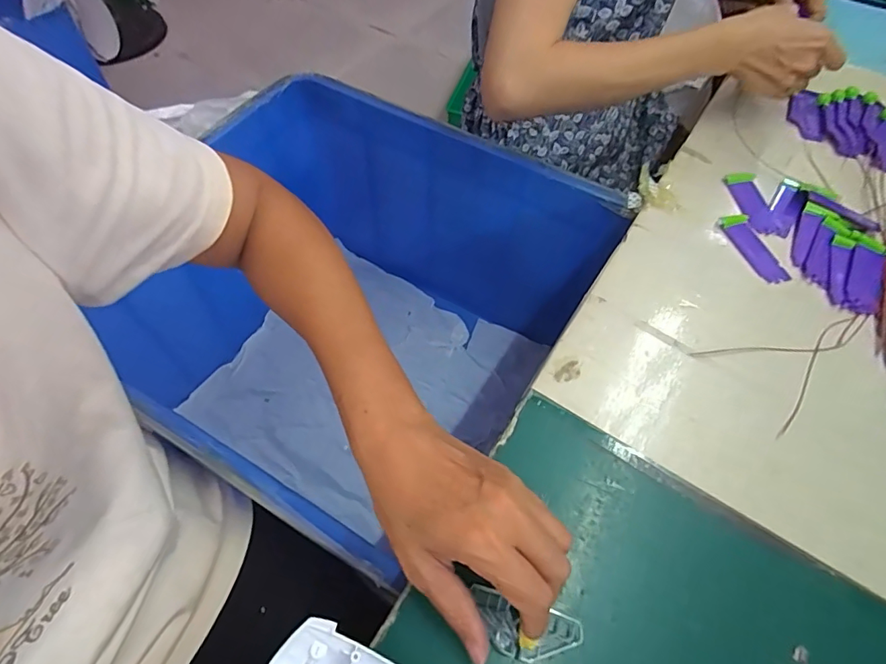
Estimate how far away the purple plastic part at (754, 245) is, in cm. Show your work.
Opposite edges: (727, 216), (777, 283)
Real size ≈ 7.9 cm
Size in the image = √((777 - 727)² + (283 - 216)²) = 84 px
Focal length ≈ 490 px
Distance = focal length · real size / size in the image = 490 · 7.9 / 84 = 46.1 cm
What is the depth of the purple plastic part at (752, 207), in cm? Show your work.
Opposite edges: (735, 173), (767, 234)
Real size ≈ 6.9 cm
Size in the image = √((767 - 735)² + (234 - 173)²) = 69 px
Distance = focal length · real size / size in the image = 490 · 6.9 / 69 = 49.0 cm
